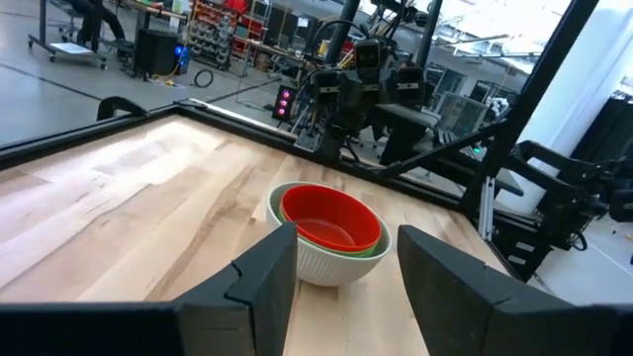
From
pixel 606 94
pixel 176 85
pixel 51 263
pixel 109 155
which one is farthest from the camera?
pixel 176 85

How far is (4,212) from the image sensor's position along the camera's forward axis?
0.313 m

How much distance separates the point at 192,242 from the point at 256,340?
0.333 meters

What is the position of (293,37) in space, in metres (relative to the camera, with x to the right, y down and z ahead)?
(-0.333, -1.859, 4.099)

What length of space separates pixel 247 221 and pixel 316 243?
0.146 meters

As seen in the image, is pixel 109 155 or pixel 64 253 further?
pixel 109 155

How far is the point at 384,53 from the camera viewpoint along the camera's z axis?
1.823 ft

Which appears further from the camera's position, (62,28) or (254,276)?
(62,28)

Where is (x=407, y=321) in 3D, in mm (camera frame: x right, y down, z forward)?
(103, 162, 369)

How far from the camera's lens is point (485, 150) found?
0.763 m

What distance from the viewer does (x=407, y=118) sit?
39.62 inches

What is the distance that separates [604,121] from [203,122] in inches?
141.41

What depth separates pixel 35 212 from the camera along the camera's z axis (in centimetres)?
32.5

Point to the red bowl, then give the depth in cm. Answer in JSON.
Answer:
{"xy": [331, 218], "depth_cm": 43.8}

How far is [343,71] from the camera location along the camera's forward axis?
2.152ft

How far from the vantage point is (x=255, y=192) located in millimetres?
525

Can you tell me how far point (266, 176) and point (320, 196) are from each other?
0.630ft

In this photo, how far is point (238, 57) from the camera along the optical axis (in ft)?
14.493
